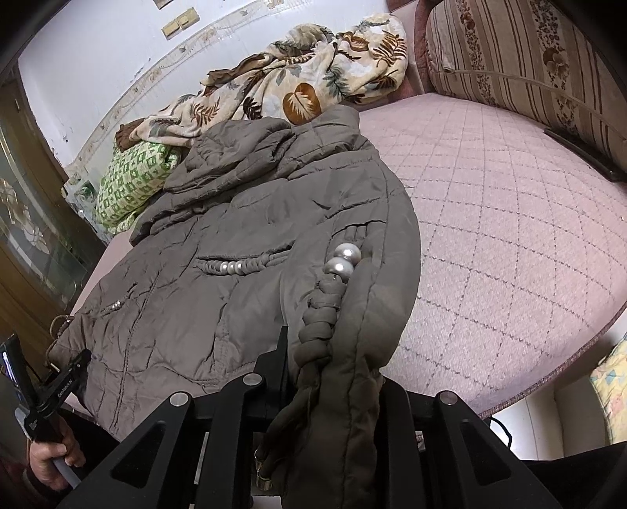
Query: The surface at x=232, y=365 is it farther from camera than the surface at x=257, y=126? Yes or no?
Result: no
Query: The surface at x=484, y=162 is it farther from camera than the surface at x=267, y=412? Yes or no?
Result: yes
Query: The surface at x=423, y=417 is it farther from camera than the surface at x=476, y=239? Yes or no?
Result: no
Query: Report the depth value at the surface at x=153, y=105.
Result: 73.6 centimetres
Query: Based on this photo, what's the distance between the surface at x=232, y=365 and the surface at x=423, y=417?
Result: 10.6 centimetres
